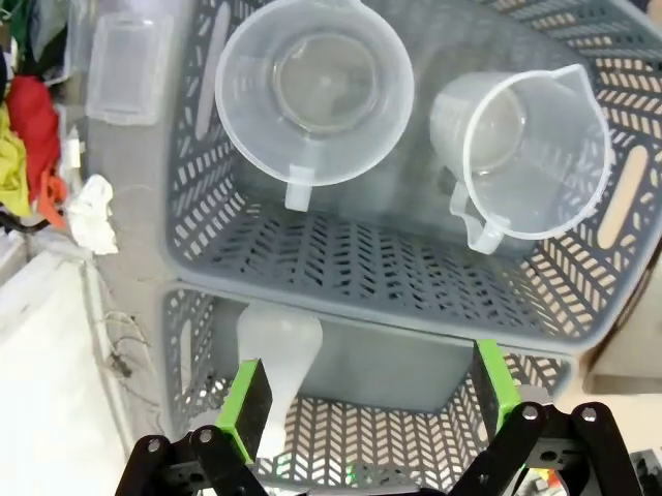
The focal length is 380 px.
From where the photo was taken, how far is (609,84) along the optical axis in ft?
0.747

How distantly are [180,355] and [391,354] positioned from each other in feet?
0.704

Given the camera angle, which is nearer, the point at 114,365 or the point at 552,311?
the point at 552,311

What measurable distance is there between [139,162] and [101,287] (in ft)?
2.029

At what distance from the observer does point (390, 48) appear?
0.513ft

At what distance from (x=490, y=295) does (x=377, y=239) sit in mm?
97

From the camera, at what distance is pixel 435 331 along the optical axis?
21.4 cm

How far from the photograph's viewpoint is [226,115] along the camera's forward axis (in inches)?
6.77

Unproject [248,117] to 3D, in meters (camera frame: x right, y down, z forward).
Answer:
(-0.047, -0.076, 0.196)

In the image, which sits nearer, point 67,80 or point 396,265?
point 396,265

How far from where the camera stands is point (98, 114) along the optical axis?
111.9 centimetres

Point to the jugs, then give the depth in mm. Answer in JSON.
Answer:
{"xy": [312, 87], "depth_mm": 263}

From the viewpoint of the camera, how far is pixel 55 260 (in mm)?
1319

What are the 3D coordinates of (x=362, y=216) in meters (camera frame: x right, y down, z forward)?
(0.024, -0.032, 0.314)

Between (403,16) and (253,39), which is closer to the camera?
(253,39)

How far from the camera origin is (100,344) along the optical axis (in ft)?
4.908

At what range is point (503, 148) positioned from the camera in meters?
0.280

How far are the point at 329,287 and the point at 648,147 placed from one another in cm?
24.7
